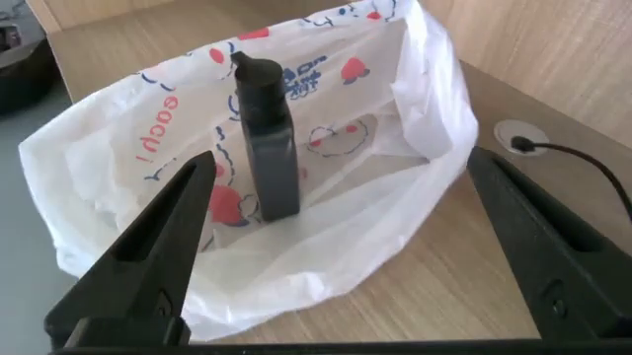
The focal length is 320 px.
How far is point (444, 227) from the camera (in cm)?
29.5
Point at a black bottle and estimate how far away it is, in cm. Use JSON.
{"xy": [264, 109], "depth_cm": 22.0}
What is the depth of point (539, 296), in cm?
8.4
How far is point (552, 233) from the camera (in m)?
0.079
